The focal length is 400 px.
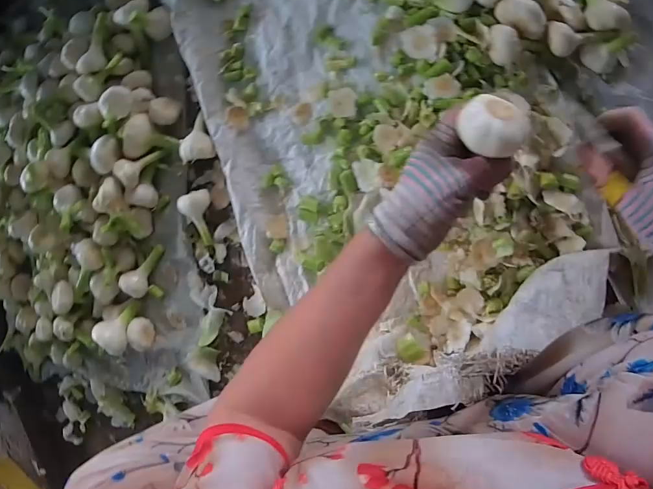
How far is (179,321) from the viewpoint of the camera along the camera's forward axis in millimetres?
638

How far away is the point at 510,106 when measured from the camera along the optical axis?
25.0cm

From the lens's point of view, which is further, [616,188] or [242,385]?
[242,385]

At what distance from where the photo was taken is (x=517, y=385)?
0.39m

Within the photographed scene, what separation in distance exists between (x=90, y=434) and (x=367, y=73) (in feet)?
3.19

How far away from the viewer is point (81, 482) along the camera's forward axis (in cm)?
24.5

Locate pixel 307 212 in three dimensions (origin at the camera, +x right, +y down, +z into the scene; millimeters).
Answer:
(-25, -43, 535)

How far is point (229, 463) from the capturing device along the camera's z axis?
22.0 centimetres

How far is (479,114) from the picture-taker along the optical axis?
25.3cm

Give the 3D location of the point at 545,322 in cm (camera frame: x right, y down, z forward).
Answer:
(25.0, 8.1, 39.8)

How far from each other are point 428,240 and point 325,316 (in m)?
0.09

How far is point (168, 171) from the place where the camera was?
599mm

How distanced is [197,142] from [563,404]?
0.53 meters

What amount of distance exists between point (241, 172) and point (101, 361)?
0.49m

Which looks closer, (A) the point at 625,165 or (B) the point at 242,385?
(A) the point at 625,165

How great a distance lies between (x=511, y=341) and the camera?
0.37 metres

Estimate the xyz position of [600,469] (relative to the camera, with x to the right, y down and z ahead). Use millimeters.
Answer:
(131, 101, 132)

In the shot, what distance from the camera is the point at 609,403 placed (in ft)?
0.56

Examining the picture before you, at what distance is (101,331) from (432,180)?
0.58 metres

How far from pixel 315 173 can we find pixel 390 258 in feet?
0.90
